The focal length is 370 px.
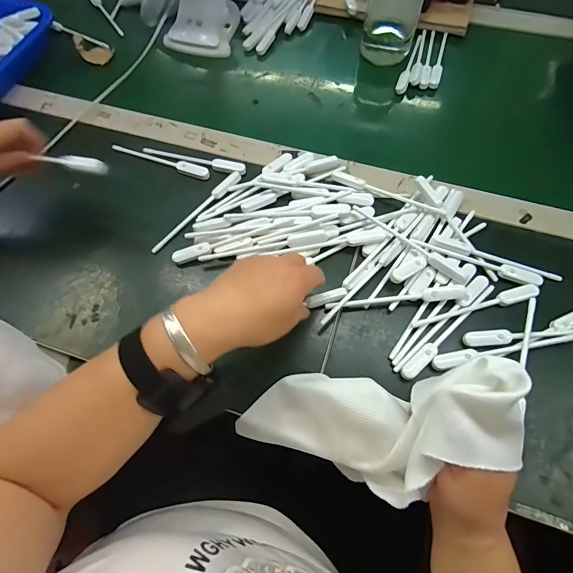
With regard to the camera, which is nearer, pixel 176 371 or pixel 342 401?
pixel 176 371

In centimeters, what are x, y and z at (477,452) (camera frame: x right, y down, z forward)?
(13.3, 11.5, 26.0)

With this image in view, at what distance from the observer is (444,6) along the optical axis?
0.599 metres

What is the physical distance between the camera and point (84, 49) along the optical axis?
584 mm

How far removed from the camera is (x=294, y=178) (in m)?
0.453

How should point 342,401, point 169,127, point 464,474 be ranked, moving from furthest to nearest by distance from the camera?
point 169,127, point 342,401, point 464,474

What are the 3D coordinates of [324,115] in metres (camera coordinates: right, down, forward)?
(0.056, -0.250, 0.543)

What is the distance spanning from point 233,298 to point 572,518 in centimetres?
33.8

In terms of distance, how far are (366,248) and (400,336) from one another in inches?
4.11

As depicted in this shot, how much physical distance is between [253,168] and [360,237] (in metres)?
0.171

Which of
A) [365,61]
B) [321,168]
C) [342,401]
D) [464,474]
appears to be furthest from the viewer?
[365,61]

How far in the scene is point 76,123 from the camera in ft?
1.706

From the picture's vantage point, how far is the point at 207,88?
27.12 inches

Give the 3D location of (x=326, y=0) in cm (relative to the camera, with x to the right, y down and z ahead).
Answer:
(6.9, -48.4, 62.9)

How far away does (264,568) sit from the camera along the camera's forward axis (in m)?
0.272

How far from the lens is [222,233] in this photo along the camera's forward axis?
426 mm

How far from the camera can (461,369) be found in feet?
0.918

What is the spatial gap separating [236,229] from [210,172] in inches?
4.11

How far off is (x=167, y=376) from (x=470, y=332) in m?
0.293

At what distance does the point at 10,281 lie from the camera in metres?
0.438

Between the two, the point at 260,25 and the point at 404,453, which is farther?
the point at 260,25

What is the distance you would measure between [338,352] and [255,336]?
0.115 meters
